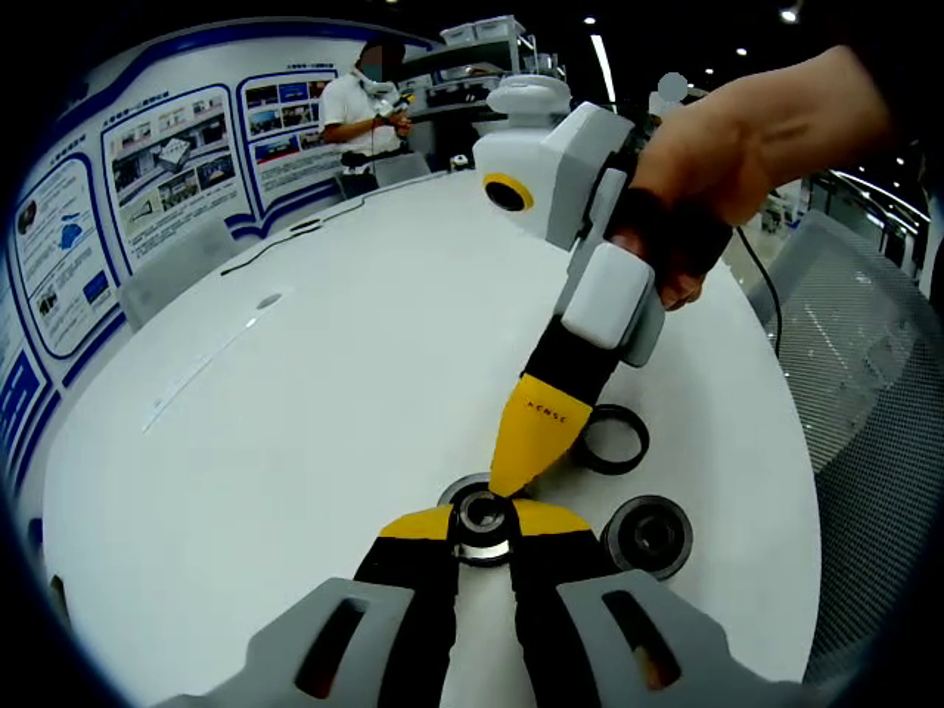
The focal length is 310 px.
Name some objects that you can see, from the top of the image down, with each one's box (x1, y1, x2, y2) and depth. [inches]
1. gray mesh chair: [373, 152, 431, 187]; 52.5 in
2. black ring: [571, 404, 650, 475]; 6.1 in

